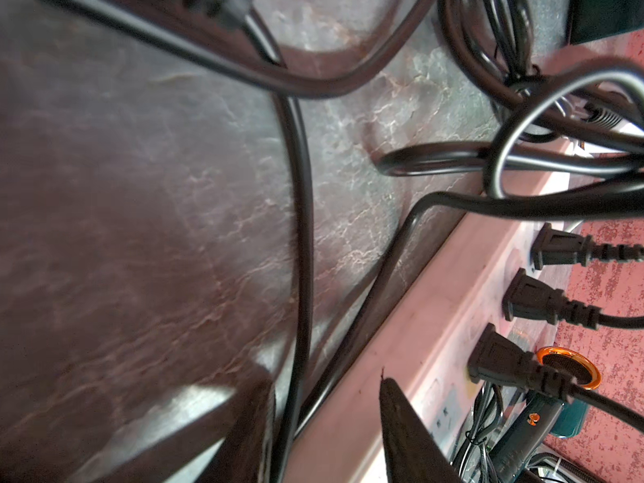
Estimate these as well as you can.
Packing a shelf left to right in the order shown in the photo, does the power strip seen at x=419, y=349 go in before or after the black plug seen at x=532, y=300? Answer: before
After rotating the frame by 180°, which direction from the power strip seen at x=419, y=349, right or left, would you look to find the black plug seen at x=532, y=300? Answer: left
